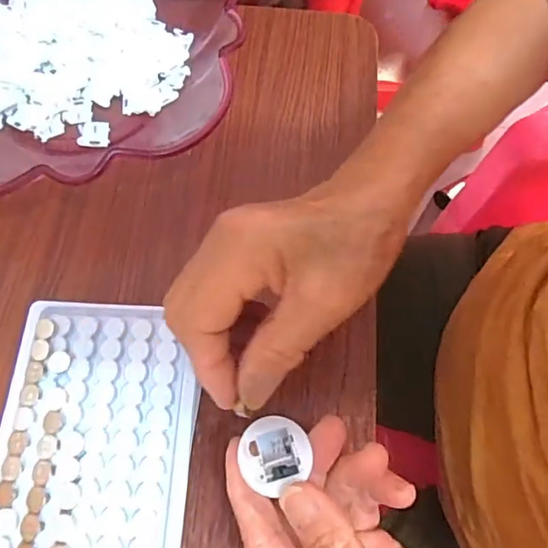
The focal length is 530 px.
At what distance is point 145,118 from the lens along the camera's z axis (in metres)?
0.372

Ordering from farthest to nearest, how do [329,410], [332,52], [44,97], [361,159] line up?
[332,52], [44,97], [329,410], [361,159]

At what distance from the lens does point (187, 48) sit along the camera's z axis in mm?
381

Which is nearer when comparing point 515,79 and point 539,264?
point 515,79

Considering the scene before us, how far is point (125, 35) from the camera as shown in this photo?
0.385 metres

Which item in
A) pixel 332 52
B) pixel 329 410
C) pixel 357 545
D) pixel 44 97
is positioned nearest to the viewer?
pixel 357 545

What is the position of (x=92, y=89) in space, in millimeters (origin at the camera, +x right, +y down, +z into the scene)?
(-137, -139, 374)

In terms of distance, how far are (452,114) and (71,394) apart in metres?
0.243

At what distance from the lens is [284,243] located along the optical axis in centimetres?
20.8

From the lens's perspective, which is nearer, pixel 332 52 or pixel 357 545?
pixel 357 545

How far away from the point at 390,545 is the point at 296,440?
0.065m

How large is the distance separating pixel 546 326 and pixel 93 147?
308mm

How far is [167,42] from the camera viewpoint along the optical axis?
384 mm

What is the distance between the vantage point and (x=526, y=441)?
1.022 feet

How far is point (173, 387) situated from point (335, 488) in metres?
0.095

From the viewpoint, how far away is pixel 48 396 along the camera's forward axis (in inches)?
11.00

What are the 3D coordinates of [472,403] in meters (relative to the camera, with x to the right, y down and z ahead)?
(0.122, 0.078, 0.345)

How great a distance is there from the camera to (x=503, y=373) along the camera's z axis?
330 mm

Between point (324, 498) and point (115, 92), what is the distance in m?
0.303

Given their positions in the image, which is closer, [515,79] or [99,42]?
[515,79]

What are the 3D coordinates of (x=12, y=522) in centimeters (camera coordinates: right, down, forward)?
(-12.4, 11.6, 25.8)

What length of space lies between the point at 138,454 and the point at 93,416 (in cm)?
3.0

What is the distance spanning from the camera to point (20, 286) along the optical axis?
0.335 m
